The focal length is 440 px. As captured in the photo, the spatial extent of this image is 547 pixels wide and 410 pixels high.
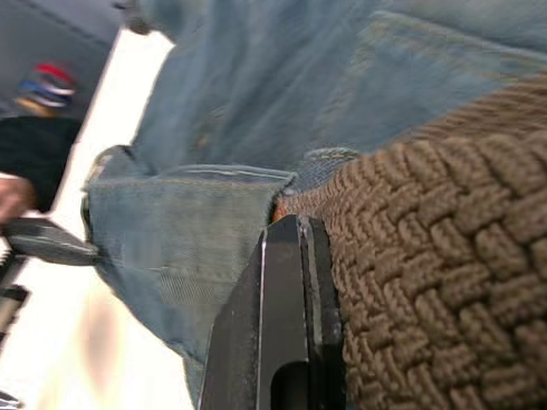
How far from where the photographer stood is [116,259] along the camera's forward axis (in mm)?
248

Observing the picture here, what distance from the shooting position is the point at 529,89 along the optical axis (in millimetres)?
75

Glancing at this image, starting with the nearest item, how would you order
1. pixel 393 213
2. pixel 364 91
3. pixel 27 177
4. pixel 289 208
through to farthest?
1. pixel 393 213
2. pixel 289 208
3. pixel 364 91
4. pixel 27 177

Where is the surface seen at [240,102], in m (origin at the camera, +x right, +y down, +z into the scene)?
(-0.017, -0.053, 0.227)

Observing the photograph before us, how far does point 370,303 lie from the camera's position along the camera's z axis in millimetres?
61

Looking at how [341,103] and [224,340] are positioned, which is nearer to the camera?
[224,340]

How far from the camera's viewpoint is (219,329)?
0.069m

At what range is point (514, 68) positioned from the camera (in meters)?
0.119

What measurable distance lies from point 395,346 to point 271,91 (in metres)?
0.173

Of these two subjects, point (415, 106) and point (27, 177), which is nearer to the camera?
point (415, 106)

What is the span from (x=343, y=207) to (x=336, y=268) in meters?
0.011

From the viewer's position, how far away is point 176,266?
0.169 metres

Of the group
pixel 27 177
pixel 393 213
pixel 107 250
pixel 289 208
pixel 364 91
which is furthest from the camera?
pixel 27 177

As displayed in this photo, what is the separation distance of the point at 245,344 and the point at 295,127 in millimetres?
140

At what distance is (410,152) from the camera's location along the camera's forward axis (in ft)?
0.213

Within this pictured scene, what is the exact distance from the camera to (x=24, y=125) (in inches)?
34.81

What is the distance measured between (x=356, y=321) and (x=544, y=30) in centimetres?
10.6

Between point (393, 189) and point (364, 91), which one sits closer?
point (393, 189)

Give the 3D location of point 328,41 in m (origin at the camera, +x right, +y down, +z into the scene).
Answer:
(0.025, -0.072, 0.191)

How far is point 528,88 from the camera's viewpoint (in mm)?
75

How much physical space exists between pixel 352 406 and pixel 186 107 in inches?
9.45

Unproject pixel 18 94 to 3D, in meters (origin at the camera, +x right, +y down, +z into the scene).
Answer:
(-0.542, -0.235, 0.959)
